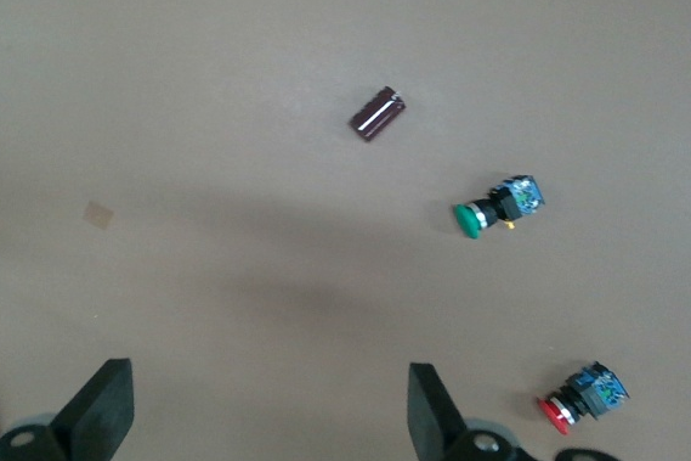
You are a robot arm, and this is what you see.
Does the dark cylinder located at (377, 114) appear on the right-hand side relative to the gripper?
yes
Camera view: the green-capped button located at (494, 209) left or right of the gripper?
right
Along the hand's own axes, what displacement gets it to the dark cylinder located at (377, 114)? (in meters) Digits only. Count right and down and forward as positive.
(0.08, -0.11, 0.31)
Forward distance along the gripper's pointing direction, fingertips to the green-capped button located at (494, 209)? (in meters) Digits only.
0.30
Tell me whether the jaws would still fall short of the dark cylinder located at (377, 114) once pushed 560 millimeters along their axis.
no
